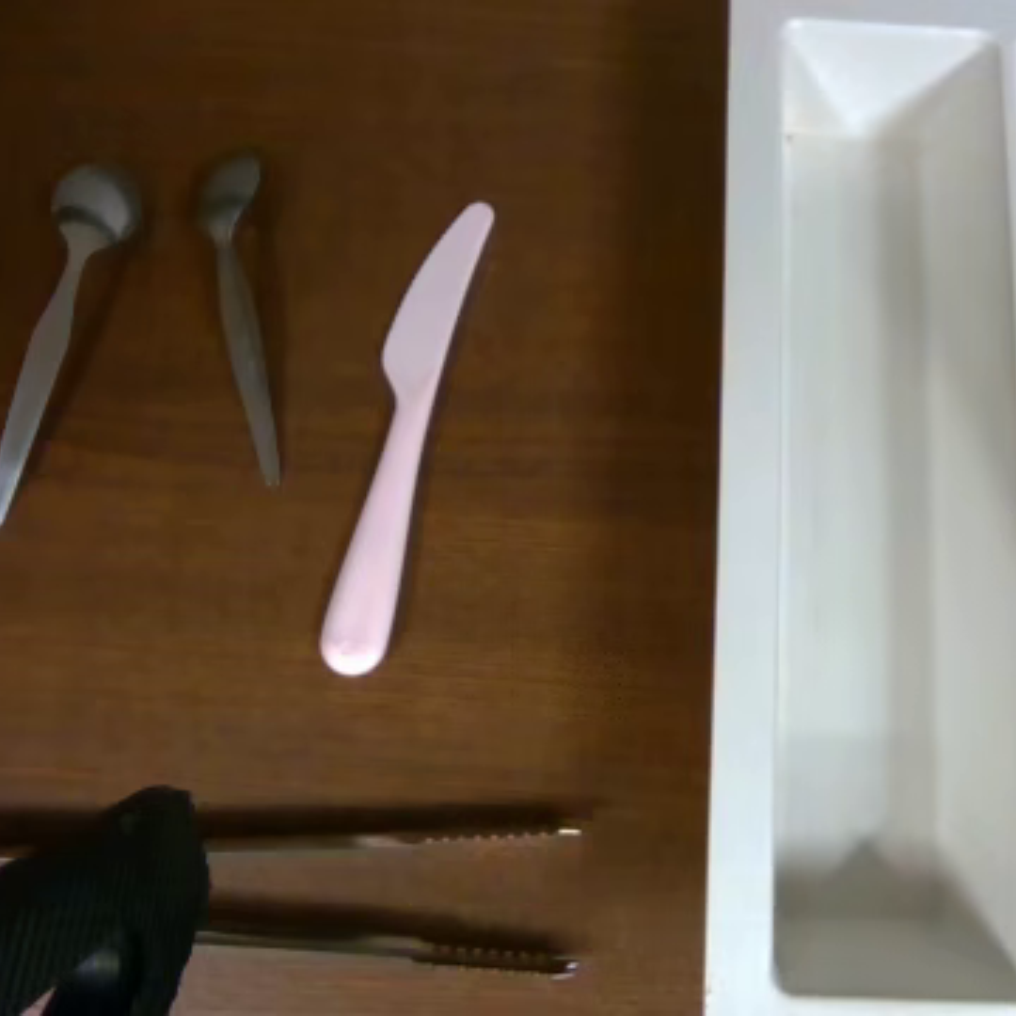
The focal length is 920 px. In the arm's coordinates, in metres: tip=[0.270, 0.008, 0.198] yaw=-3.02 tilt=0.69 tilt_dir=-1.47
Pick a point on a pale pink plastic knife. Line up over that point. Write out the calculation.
Pale pink plastic knife: pixel (365, 596)
Where the gripper would land: (623, 763)
Error right in the image: about -0.085 m
Error up in the image: about 0.053 m
Image right, in the arm's axes = (cos(yaw), sin(yaw)) = (cos(-3.02), sin(-3.02)) = (-0.993, -0.121)
Image up, in the arm's axes = (-sin(yaw), cos(yaw)) = (0.121, -0.993)
Move = error right * image right + error up * image up = -0.085 * (-0.993, -0.121) + 0.053 * (0.121, -0.993) = (0.091, -0.042) m
Goal = tip + move = (0.270, 0.008) + (0.091, -0.042) = (0.361, -0.034) m
Length of the move = sqrt(0.091^2 + (-0.042)^2) = 0.100 m
Lined up before the move (within 0.02 m)? 0.100 >= 0.02, so no
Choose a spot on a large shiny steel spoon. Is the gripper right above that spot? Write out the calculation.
Large shiny steel spoon: pixel (94, 207)
Where the gripper would land: (623, 763)
Error right in the image: about -0.191 m
Error up in the image: about 0.191 m
Image right, in the arm's axes = (cos(yaw), sin(yaw)) = (cos(-3.02), sin(-3.02)) = (-0.993, -0.121)
Image up, in the arm's axes = (-sin(yaw), cos(yaw)) = (0.121, -0.993)
Move = error right * image right + error up * image up = -0.191 * (-0.993, -0.121) + 0.191 * (0.121, -0.993) = (0.213, -0.167) m
Goal = tip + move = (0.270, 0.008) + (0.213, -0.167) = (0.483, -0.159) m
Length of the move = sqrt(0.213^2 + (-0.167)^2) = 0.271 m
Lined up (within 0.02 m)? 0.271 >= 0.02, so no
